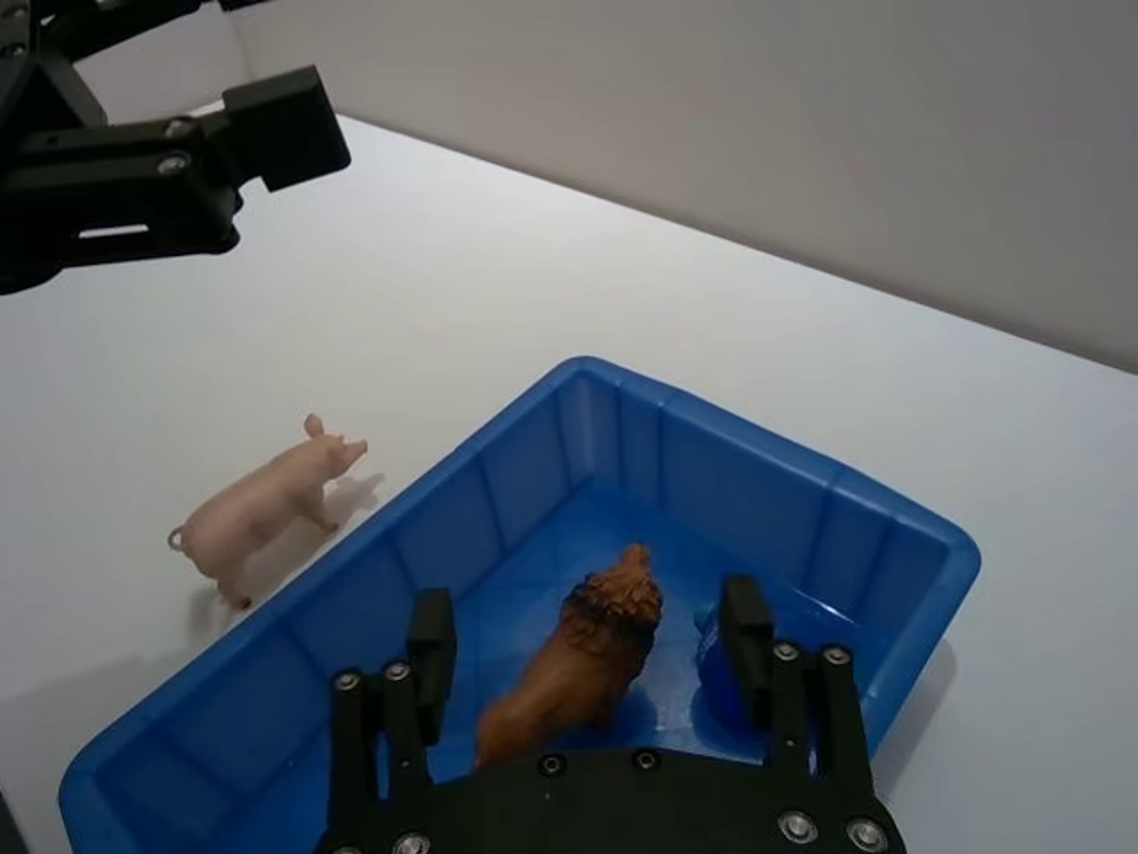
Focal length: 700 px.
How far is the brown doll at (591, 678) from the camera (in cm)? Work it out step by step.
Physical size: about 3.2 cm
Opposite edges: (545, 644), (621, 700)
Size in the image = sqrt((621 - 545)^2 + (700 - 644)^2) = 94 px
Depth = focal length * physical size / size in the image = 700 * 3.2 / 94 = 23.8 cm
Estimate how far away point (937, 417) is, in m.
0.366
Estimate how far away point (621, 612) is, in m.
0.228
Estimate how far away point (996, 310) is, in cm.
41.3
